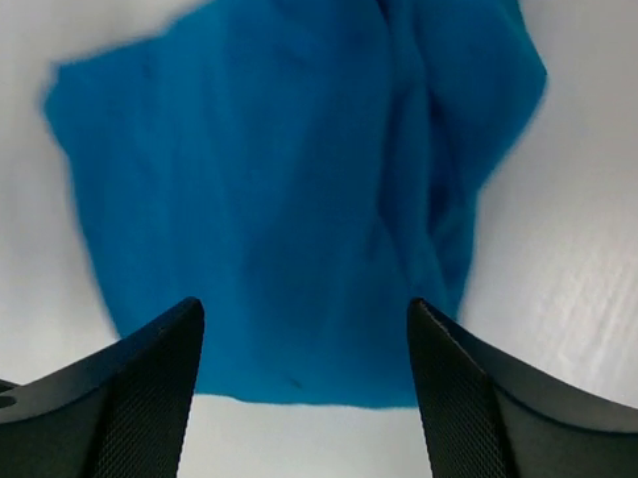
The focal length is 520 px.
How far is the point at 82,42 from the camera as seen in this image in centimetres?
26.8

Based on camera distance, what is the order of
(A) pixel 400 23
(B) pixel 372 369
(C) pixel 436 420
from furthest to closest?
(B) pixel 372 369
(A) pixel 400 23
(C) pixel 436 420

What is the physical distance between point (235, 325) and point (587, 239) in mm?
157

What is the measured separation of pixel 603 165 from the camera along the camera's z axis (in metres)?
0.211

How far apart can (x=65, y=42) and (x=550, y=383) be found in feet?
0.929

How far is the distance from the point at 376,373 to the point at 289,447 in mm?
81

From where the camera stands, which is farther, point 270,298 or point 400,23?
point 270,298

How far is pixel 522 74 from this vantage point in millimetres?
203

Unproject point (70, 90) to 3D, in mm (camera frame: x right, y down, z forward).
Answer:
(-124, -75, 257)

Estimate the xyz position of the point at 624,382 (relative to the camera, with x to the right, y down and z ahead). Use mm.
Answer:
(132, 62, 223)

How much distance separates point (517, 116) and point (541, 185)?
0.031m

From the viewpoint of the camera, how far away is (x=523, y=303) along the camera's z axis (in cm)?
22.9

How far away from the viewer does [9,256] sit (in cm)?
31.0

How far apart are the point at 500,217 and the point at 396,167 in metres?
0.053

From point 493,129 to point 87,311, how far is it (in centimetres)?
24.1

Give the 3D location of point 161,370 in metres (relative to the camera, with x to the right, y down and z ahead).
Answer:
(-0.033, 0.028, 0.109)

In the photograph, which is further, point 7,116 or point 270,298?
point 7,116

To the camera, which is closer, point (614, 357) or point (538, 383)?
point (538, 383)

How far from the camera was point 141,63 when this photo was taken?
0.245 metres

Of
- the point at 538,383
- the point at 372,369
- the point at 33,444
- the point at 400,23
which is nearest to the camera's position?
the point at 33,444

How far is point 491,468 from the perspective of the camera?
0.277 feet

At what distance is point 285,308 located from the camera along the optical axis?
0.753 feet

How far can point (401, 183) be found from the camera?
8.36 inches
